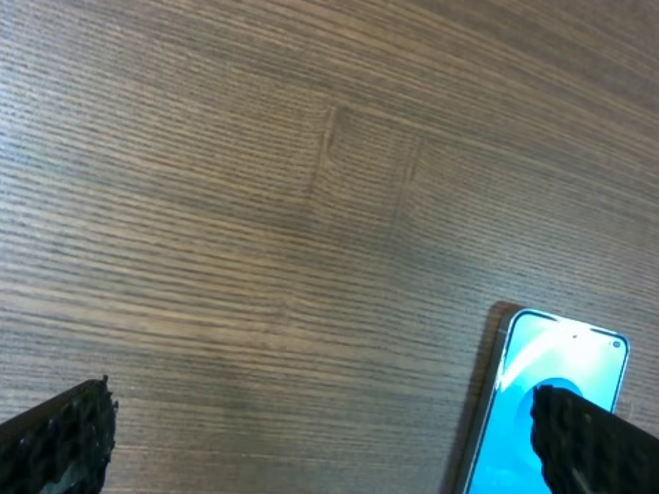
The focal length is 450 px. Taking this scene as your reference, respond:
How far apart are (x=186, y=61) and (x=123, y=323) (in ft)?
0.30

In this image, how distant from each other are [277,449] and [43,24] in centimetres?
16.5

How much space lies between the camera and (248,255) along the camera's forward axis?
0.16m

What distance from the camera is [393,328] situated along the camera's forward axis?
182 mm

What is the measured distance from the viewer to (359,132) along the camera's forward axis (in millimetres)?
173

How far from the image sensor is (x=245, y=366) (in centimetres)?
16.5

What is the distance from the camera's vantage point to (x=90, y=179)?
14.6 cm

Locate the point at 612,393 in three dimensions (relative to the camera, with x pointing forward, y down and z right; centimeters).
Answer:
(21.0, 7.0, 13.4)

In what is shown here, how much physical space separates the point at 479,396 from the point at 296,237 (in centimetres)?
10.8

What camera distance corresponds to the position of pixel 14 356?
5.59 inches

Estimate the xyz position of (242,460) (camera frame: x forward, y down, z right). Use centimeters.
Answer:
(16.6, 7.9, -3.2)

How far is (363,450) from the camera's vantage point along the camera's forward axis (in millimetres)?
181

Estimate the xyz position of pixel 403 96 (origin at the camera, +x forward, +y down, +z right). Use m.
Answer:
(0.178, -0.060, 0.029)

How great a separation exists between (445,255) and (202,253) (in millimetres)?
97

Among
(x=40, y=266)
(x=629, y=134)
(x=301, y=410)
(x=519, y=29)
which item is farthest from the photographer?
(x=629, y=134)

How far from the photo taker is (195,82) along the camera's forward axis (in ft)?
0.51

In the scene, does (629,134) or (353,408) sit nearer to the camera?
(353,408)

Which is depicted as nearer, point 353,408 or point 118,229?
point 118,229

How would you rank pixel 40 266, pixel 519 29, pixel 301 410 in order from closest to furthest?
pixel 40 266
pixel 301 410
pixel 519 29

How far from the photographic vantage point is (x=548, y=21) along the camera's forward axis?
0.20 metres

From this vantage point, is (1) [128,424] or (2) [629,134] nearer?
(1) [128,424]

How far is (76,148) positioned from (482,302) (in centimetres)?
16.6

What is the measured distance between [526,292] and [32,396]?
0.642ft
